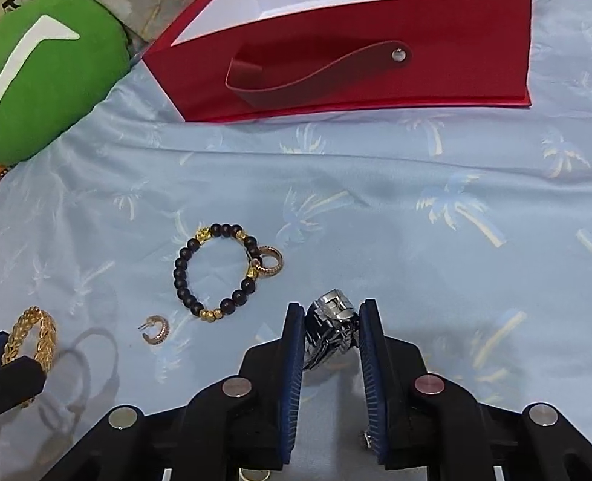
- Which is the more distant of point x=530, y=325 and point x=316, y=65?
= point x=316, y=65
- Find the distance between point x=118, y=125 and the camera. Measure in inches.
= 16.6
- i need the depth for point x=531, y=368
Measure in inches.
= 5.3
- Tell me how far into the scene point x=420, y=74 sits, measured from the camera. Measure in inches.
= 9.7
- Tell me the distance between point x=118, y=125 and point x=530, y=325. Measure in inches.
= 18.5
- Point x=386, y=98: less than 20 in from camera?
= yes
